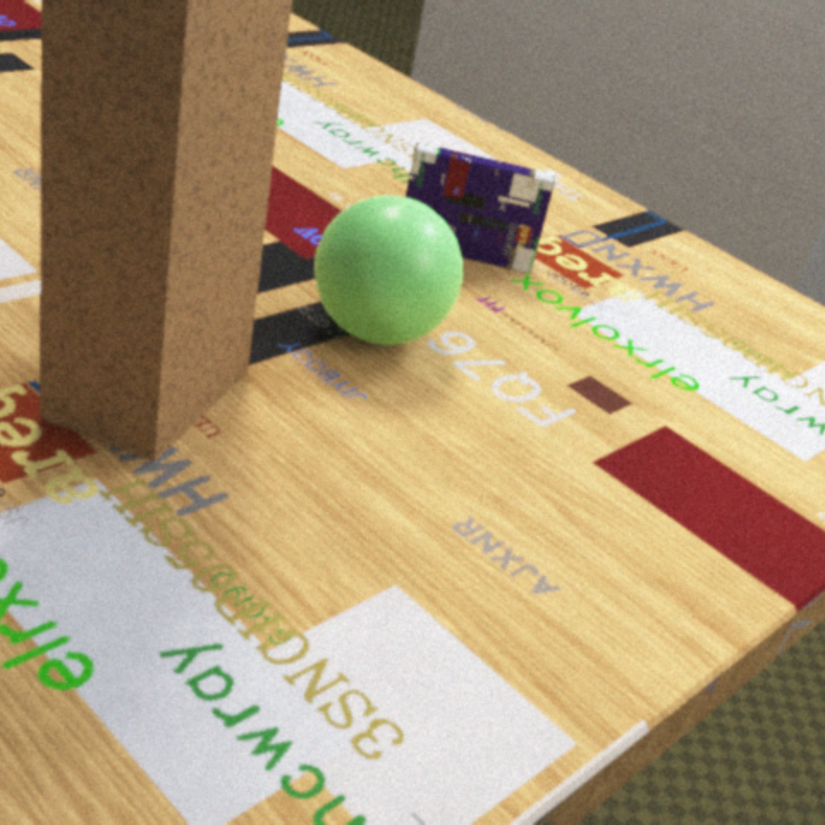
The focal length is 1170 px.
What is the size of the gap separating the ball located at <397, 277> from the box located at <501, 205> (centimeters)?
6.4 cm
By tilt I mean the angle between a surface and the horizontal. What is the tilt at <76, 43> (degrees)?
90 degrees
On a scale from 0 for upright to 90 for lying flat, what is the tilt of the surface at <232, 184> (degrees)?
0 degrees
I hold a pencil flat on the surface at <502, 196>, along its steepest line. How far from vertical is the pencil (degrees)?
0 degrees
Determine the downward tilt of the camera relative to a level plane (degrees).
34 degrees
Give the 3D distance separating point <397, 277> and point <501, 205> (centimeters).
13.3 cm
